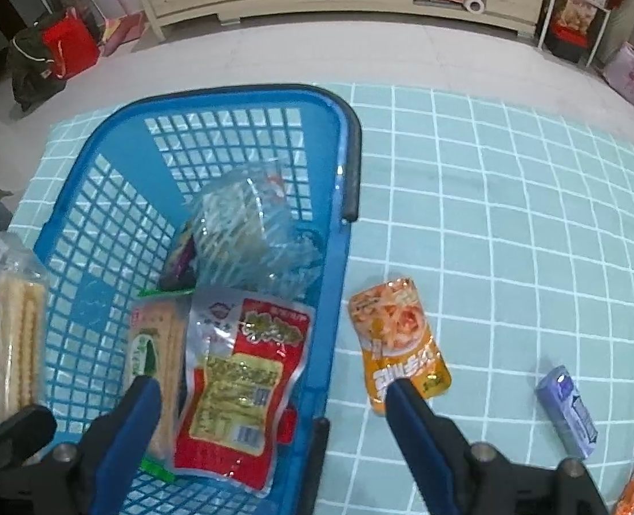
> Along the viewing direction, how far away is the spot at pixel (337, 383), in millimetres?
232 millimetres
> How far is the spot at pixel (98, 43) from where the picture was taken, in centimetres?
130.1 centimetres
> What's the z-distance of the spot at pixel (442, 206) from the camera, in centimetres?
28.6 centimetres
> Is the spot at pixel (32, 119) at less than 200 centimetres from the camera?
Yep
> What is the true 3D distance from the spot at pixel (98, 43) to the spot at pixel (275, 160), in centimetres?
185.1 centimetres
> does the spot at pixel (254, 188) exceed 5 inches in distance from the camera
Yep
